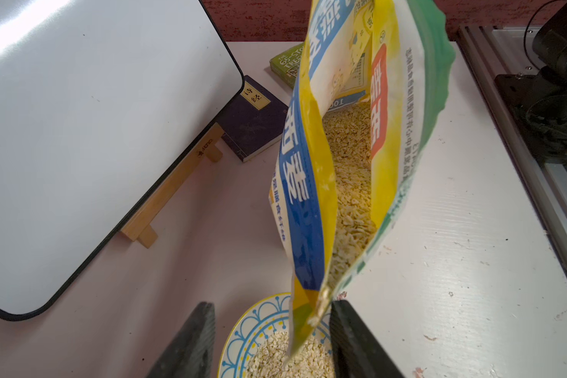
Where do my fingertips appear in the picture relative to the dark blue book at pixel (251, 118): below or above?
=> The fingertips appear below the dark blue book at pixel (251, 118) in the picture.
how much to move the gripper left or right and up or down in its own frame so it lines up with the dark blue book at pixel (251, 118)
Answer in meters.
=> It's 0.04 m left and 0.05 m down.
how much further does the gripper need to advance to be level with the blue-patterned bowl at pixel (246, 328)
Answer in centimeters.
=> 8 cm from the fingertips.
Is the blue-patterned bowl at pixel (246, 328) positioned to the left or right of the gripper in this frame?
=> Looks like left.
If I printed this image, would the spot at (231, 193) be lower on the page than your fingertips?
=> No.
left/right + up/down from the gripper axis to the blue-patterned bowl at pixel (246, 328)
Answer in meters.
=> Move 0.02 m left and 0.14 m down.
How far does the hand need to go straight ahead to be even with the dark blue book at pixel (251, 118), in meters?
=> Something like 0.40 m.
